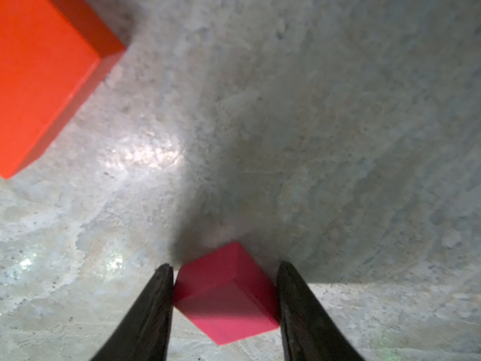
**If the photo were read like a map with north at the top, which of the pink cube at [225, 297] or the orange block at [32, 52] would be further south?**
the pink cube

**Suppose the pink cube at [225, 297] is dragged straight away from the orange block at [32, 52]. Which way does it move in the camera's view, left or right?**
right

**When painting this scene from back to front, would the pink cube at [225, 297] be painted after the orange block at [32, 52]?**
no

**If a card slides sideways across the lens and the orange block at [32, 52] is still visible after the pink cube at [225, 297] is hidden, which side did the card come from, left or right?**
right

